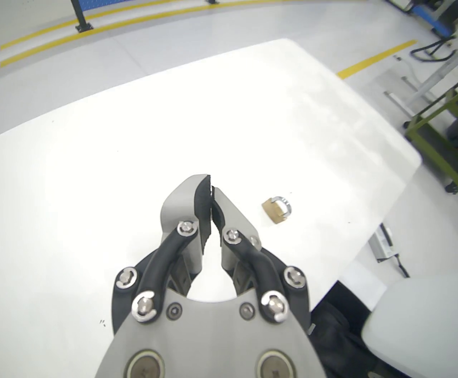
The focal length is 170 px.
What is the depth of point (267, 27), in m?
1.76
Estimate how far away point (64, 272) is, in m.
0.23
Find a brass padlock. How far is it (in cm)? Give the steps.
Position in the image: (271, 206)
Edges: (270, 198), (286, 218)
Span in the image = √((286 − 270)² + (218 − 198)²) = 26 px
Physical span ≈ 4.3 cm
Depth = focal length × physical span ÷ span in the image = 170 × 4.3 ÷ 26 = 28.1 cm
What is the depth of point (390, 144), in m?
0.45
